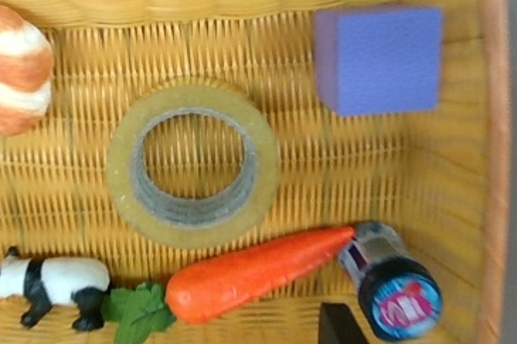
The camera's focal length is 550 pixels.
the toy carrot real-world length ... 14 centimetres
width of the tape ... 11 centimetres
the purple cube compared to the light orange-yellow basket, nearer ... The purple cube
